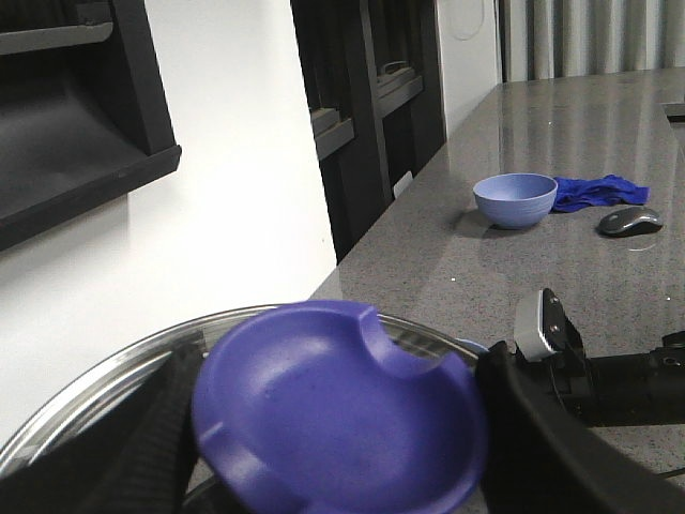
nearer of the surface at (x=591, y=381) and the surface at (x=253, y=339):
the surface at (x=253, y=339)
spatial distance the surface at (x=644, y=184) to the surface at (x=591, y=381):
83.0 centimeters
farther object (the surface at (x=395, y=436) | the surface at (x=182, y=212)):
the surface at (x=182, y=212)
